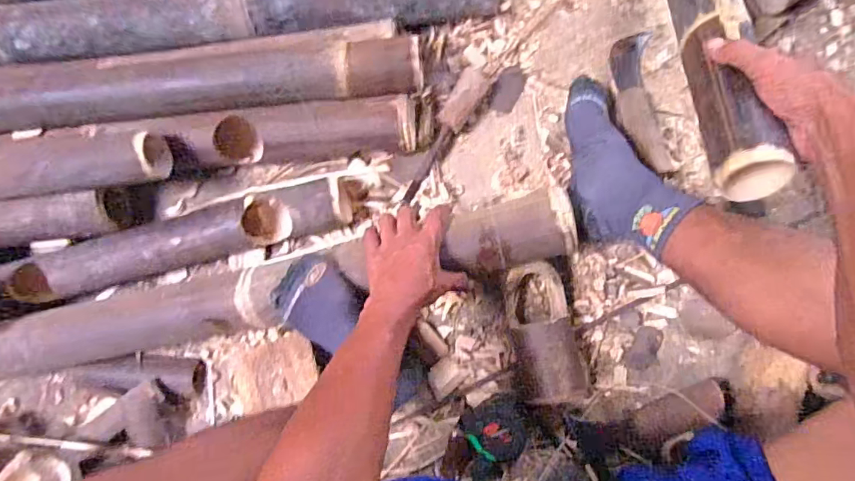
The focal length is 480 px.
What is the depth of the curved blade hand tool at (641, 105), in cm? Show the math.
Edge pixels: (631, 35), (660, 175)
True size across the view ≈ 19.4 cm
Size in pixels = √((660 − 631)² + (175 − 35)²) = 143 px
Depth = focal length × true size ÷ size in pixels = 480 × 19.4 ÷ 143 = 65.1 cm
